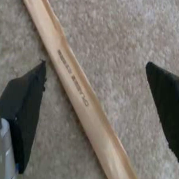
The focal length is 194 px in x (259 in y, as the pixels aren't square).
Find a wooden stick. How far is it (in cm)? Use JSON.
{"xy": [63, 57], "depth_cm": 14.8}
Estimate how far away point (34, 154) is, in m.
0.126
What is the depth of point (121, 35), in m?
0.206
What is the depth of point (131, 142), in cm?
16.8
